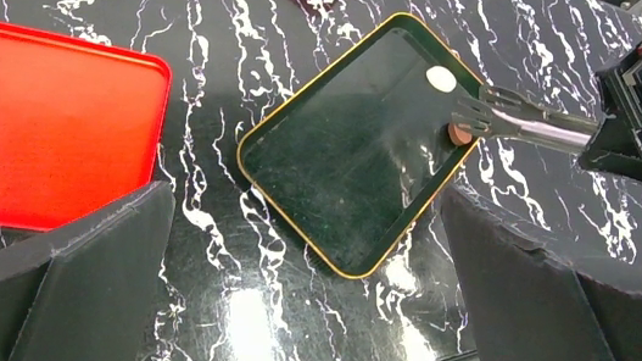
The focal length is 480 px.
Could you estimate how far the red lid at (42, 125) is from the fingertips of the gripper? 374 millimetres
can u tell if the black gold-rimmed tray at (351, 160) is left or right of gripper Right
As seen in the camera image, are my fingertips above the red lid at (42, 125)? No
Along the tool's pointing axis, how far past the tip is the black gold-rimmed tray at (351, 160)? 233 millimetres
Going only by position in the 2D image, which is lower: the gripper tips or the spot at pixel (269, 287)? The spot at pixel (269, 287)
